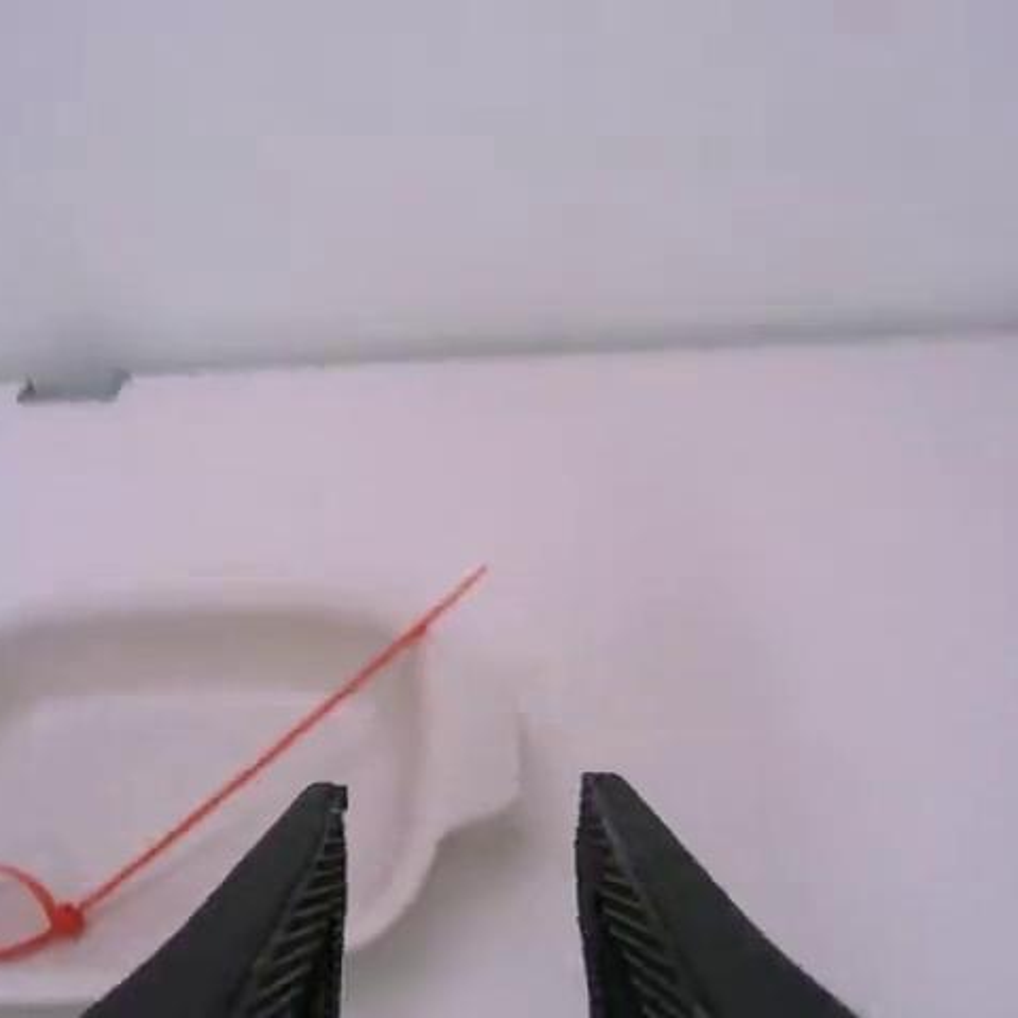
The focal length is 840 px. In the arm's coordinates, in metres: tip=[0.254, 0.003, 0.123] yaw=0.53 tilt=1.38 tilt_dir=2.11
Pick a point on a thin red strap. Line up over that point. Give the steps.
Thin red strap: pixel (66, 917)
Spot straight below the gripper: below the picture
Error right in the picture: about -0.127 m
Error up in the picture: about 0.072 m
Picture right, in the arm's axes = (cos(yaw), sin(yaw)) = (cos(0.53), sin(0.53)) = (0.863, 0.506)
Picture up, in the arm's axes = (-sin(yaw), cos(yaw)) = (-0.506, 0.863)
Move = error right * picture right + error up * picture up = -0.127 * (0.863, 0.506) + 0.072 * (-0.506, 0.863) = (-0.146, -0.002) m
New position = tip + move = (0.254, 0.003) + (-0.146, -0.002) = (0.108, 0.001) m
Distance to move = sqrt((-0.146)^2 + (-0.002)^2) = 0.146 m
Lined up already (within 0.02 m)? 0.146 >= 0.02, so no
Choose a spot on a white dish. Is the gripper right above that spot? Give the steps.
White dish: pixel (58, 741)
Spot straight below the gripper: below the picture
Error right in the picture: about -0.158 m
Error up in the picture: about 0.142 m
Picture right, in the arm's axes = (cos(yaw), sin(yaw)) = (cos(0.53), sin(0.53)) = (0.863, 0.506)
Picture up, in the arm's axes = (-sin(yaw), cos(yaw)) = (-0.506, 0.863)
Move = error right * picture right + error up * picture up = -0.158 * (0.863, 0.506) + 0.142 * (-0.506, 0.863) = (-0.208, 0.043) m
New position = tip + move = (0.254, 0.003) + (-0.208, 0.043) = (0.046, 0.046) m
Distance to move = sqrt((-0.208)^2 + 0.043^2) = 0.212 m
Lined up (within 0.02 m)? 0.212 >= 0.02, so no
